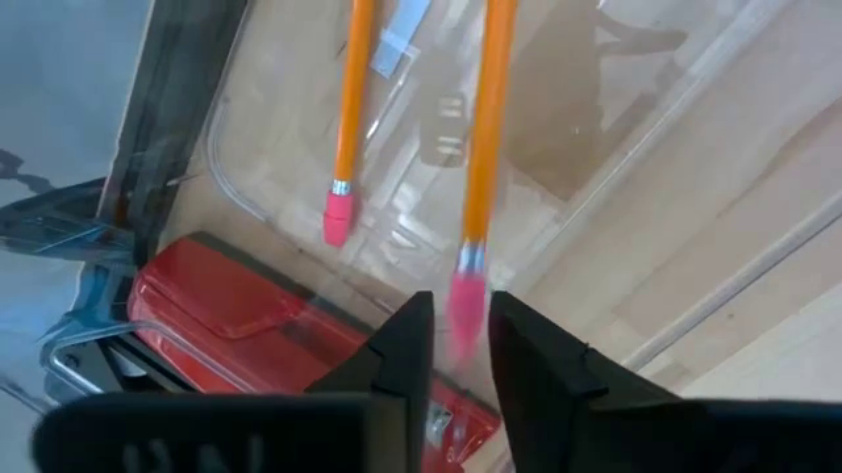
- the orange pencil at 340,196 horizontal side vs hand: left
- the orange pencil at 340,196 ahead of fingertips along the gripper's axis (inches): 3
